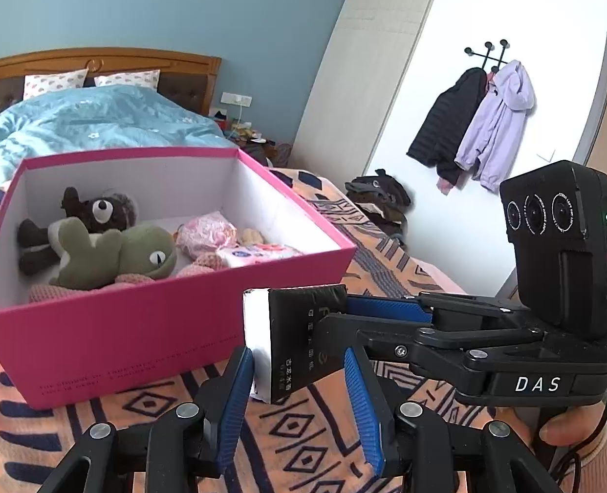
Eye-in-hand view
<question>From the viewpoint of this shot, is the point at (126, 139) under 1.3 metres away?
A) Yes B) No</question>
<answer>A</answer>
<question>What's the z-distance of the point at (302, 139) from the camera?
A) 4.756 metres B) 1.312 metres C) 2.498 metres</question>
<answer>C</answer>
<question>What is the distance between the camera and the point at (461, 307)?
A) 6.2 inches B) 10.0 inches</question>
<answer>A</answer>
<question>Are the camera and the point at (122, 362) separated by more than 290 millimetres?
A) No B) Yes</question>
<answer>A</answer>
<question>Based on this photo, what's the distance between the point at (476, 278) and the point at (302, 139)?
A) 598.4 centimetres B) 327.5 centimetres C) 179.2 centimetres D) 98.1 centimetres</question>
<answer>C</answer>
